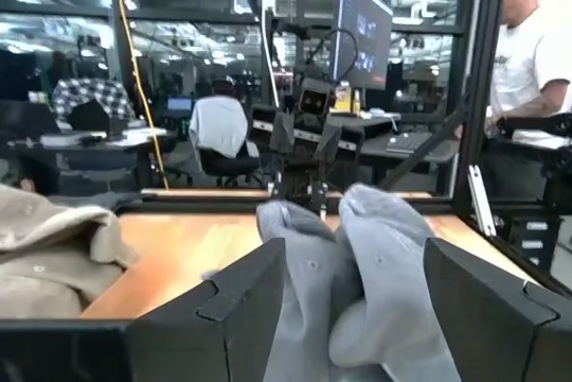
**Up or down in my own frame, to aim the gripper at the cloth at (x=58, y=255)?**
Down.

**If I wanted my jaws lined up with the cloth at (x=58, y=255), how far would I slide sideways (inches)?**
10.2 in to the left.

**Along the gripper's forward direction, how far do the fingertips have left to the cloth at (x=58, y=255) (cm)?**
Around 18.2 cm.

